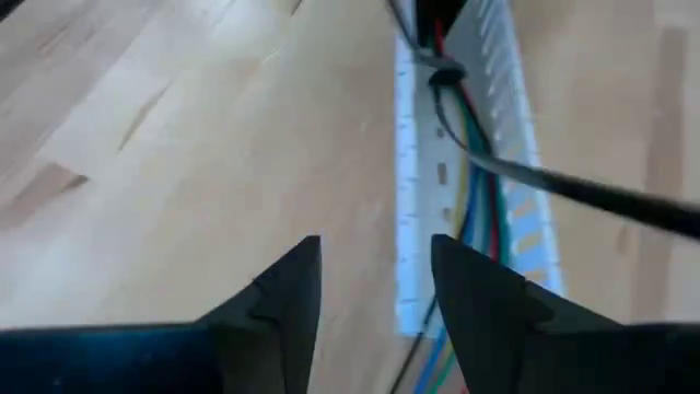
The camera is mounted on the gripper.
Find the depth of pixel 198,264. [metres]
0.169 metres
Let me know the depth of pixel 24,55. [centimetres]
23.1 centimetres
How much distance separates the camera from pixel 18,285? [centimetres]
16.7 centimetres
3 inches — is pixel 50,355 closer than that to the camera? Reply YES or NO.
YES
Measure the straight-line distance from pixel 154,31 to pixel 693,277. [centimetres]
33.0 centimetres
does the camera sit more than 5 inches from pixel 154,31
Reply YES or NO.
YES
